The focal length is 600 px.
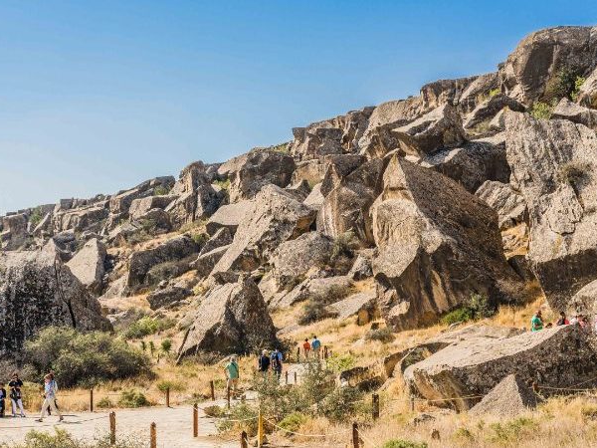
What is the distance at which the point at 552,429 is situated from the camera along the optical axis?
11.7 m

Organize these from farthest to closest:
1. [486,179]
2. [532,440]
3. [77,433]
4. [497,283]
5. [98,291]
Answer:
1. [98,291]
2. [486,179]
3. [497,283]
4. [77,433]
5. [532,440]

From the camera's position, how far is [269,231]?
178ft

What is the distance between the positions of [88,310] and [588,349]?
81.9ft

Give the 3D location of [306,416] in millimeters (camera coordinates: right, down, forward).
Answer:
(224, 5273, 16467)

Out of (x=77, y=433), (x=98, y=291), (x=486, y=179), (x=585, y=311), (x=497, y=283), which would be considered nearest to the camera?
(x=77, y=433)

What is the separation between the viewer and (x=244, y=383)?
1046 inches

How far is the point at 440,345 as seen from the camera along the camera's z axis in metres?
21.4

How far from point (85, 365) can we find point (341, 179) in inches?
1225

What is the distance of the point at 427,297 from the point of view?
30.7 m

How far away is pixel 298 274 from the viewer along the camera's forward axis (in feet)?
157

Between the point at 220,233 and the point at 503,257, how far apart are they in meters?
41.8

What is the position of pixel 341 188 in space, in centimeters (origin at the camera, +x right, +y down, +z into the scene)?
(371, -305, 5208)

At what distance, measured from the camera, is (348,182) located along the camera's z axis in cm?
5252

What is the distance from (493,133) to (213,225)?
34.4 m

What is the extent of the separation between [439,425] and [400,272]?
17.3 meters

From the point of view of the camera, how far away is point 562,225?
87.0ft

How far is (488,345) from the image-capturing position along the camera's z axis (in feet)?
57.0

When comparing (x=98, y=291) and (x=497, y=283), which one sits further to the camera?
(x=98, y=291)

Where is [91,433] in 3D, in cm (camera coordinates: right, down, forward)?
(-595, 601, 1687)

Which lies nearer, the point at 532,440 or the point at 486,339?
the point at 532,440

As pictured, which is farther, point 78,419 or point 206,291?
point 206,291

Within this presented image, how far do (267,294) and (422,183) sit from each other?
744 inches
